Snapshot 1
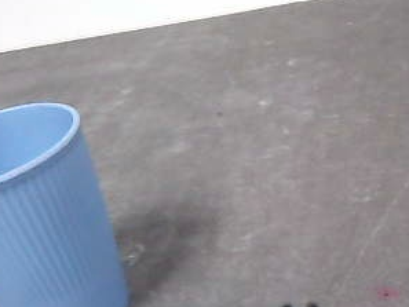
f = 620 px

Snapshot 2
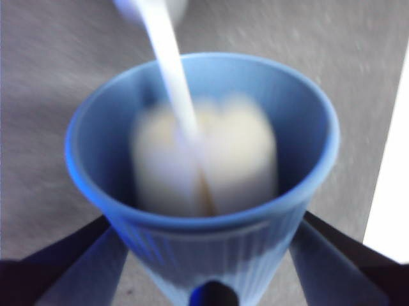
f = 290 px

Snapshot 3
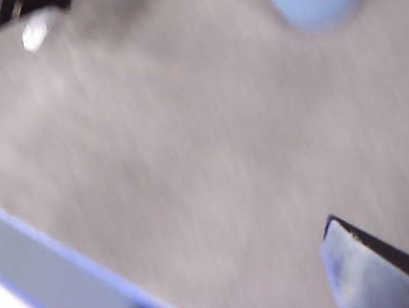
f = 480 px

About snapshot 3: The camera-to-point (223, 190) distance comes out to 35.3 centimetres.
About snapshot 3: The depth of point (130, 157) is 39.3 centimetres.
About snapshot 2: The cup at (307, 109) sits 9.1 centimetres from the camera.
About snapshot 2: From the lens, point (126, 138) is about 10.8 centimetres away.
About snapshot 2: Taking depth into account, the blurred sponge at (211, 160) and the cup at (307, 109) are 4.1 centimetres apart.
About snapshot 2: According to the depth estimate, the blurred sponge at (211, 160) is 11.3 centimetres from the camera.
